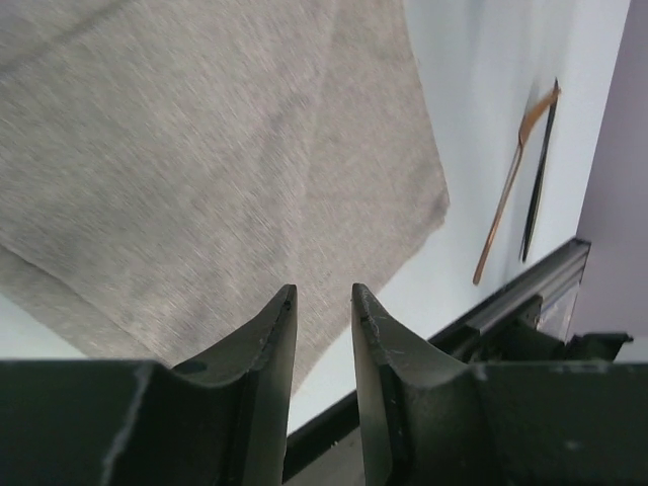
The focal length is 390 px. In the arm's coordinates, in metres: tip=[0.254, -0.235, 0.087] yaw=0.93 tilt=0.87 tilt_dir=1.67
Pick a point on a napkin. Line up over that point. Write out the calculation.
Napkin: at (203, 152)
Where the gripper would land: (230, 242)
Gap right in the picture ≈ -0.010 m
Gap up in the picture ≈ 0.047 m
Picture right, in the arm's axes = (cos(yaw), sin(yaw)) = (cos(0.93), sin(0.93)) = (0.598, 0.802)
Picture up, in the arm's axes = (-sin(yaw), cos(yaw)) = (-0.802, 0.598)
Move = gap right × picture right + gap up × picture up = -0.010 × (0.598, 0.802) + 0.047 × (-0.802, 0.598) = (-0.044, 0.020) m
New position = tip + move = (0.254, -0.235) + (-0.044, 0.020) = (0.210, -0.215) m
Length of the move = √((-0.044)² + 0.020²) = 0.048 m
Lined up before the move (within 0.02 m)? 0.048 ≥ 0.02, so no
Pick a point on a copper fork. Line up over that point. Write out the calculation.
Copper fork: at (503, 197)
Where the gripper would land: (230, 242)
Gap right in the picture ≈ 0.321 m
Gap up in the picture ≈ -0.027 m (measured parallel to the ground, though from here the point appears above the landing spot)
Picture right, in the arm's axes = (cos(yaw), sin(yaw)) = (cos(0.93), sin(0.93)) = (0.598, 0.802)
Picture up, in the arm's axes = (-sin(yaw), cos(yaw)) = (-0.802, 0.598)
Move = gap right × picture right + gap up × picture up = 0.321 × (0.598, 0.802) + (-0.027) × (-0.802, 0.598) = (0.214, 0.241) m
New position = tip + move = (0.254, -0.235) + (0.214, 0.241) = (0.468, 0.006) m
Length of the move = √(0.214² + 0.241²) = 0.322 m
Lined up before the move (within 0.02 m)? 0.322 ≥ 0.02, so no
